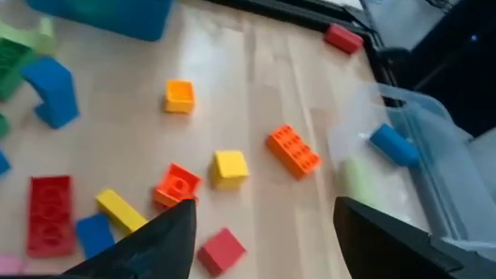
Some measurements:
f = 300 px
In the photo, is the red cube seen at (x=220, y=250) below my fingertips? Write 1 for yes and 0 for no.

1

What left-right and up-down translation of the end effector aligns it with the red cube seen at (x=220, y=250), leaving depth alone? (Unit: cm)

left by 2.5 cm, down by 10.6 cm

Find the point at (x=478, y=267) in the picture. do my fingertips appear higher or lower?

higher

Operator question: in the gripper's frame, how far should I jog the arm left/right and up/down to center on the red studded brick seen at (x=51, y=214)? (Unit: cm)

left by 16.3 cm, down by 6.9 cm

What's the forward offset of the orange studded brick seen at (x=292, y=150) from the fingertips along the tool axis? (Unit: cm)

25.1 cm

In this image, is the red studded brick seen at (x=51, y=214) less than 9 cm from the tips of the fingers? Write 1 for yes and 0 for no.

0

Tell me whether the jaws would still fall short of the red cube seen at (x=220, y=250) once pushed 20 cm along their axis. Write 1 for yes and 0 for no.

0

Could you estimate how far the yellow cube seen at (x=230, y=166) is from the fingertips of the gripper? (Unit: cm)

20.5 cm

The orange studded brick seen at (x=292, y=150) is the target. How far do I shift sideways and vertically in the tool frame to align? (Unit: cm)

right by 5.6 cm, down by 5.3 cm

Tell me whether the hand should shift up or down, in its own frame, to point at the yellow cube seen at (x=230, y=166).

down

